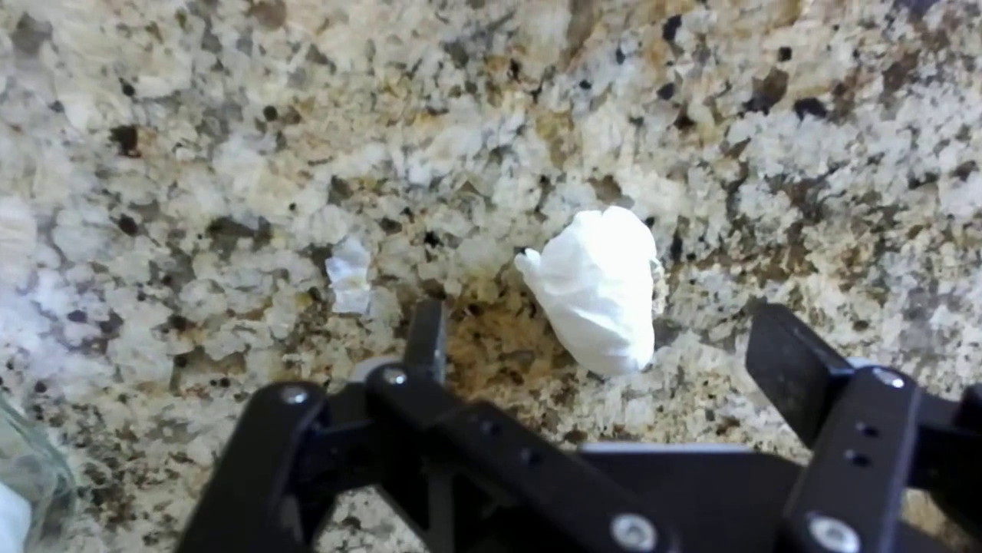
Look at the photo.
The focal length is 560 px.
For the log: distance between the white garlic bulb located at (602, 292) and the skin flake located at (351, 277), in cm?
8.9 centimetres
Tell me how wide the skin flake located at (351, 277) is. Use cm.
1.4 centimetres
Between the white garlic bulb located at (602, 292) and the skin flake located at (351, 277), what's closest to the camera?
the white garlic bulb
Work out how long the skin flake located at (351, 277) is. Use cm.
2.8 centimetres
